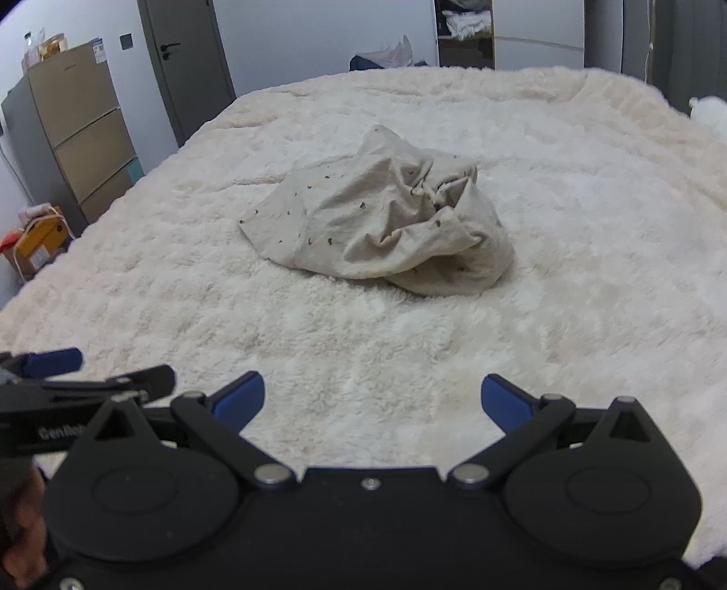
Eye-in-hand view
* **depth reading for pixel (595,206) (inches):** 17.0
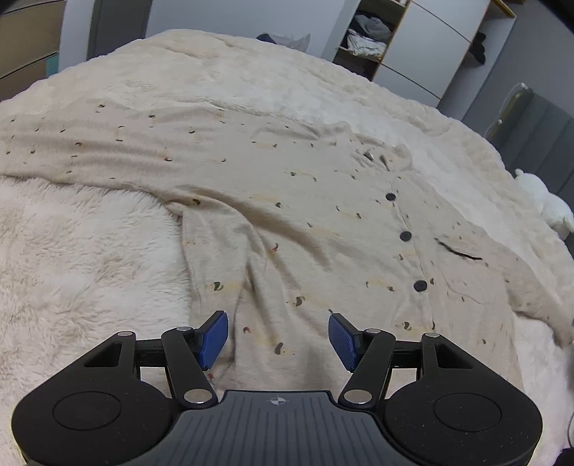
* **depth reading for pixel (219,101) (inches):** 16.5
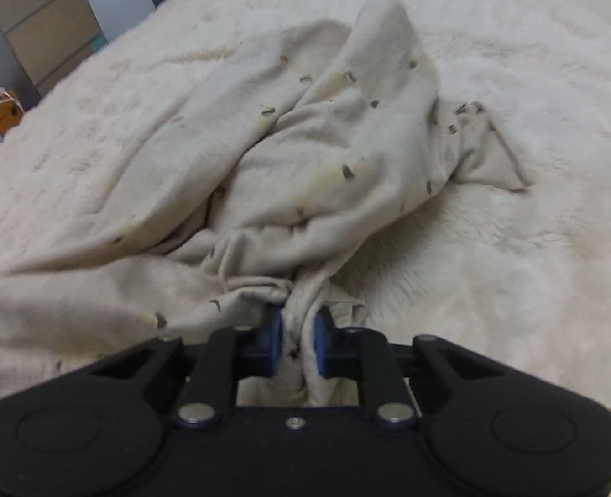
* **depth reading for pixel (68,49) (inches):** 33.3
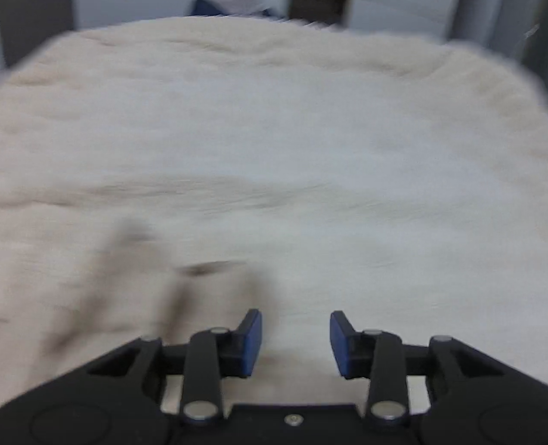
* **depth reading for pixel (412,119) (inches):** 22.1
